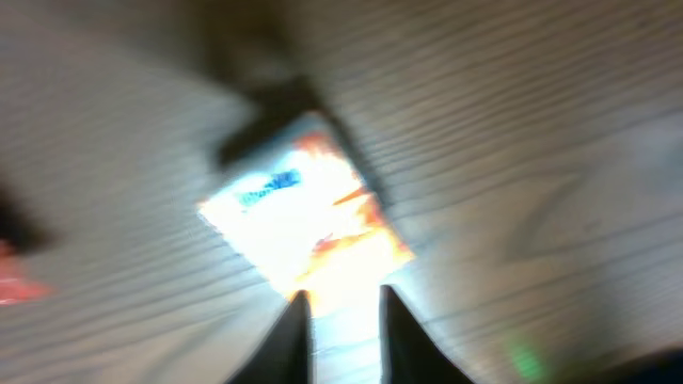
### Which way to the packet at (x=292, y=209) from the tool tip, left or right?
left

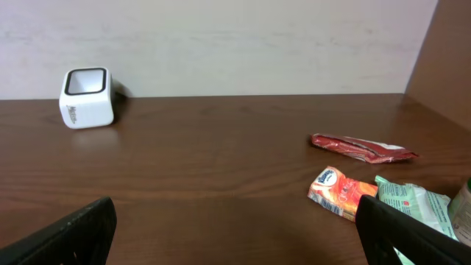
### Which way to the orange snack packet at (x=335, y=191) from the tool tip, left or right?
right

